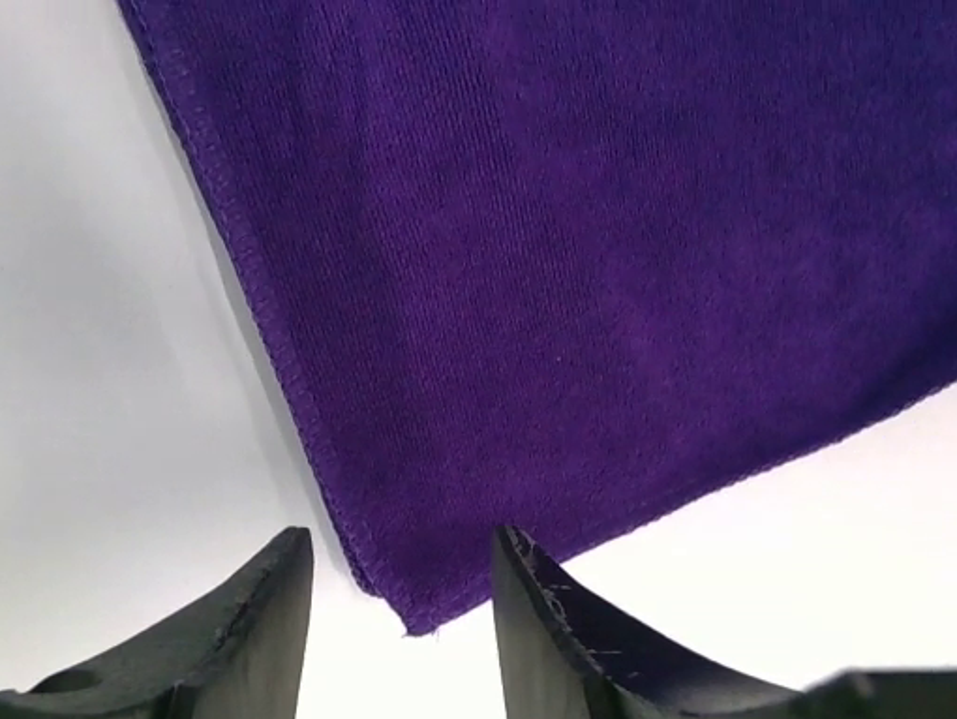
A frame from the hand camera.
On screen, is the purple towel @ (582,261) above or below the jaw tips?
Above
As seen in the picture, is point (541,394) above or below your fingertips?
Above
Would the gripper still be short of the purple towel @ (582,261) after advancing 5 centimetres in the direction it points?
Yes
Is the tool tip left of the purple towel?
Yes
